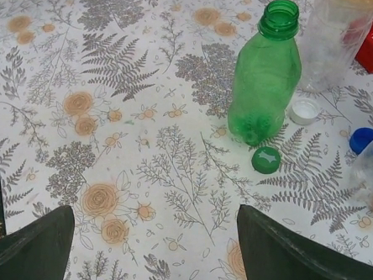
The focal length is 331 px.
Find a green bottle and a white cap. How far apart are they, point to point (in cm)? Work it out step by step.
Green bottle: pixel (264, 70), depth ≈ 28.6 cm
White cap: pixel (303, 112), depth ≈ 38.6 cm
Offset in the image plane ≈ 8.0 cm
Depth offset = 38.6 - 28.6 = 10.0 cm
Straight-line distance = sqrt(offset in the image plane^2 + depth offset^2) = sqrt(8.0^2 + 10.0^2) = 12.8 cm
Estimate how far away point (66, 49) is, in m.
0.493
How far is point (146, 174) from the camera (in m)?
0.378
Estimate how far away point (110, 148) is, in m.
0.401
